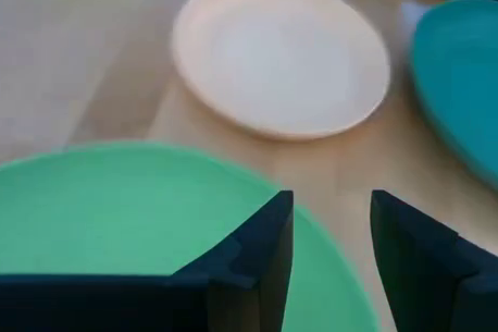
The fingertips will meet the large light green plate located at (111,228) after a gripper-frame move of twelve centimetres left, six centimetres down and seven centimetres forward.
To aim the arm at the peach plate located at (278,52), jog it three centimetres left and two centimetres up.
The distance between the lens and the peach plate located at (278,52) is thirty-one centimetres.
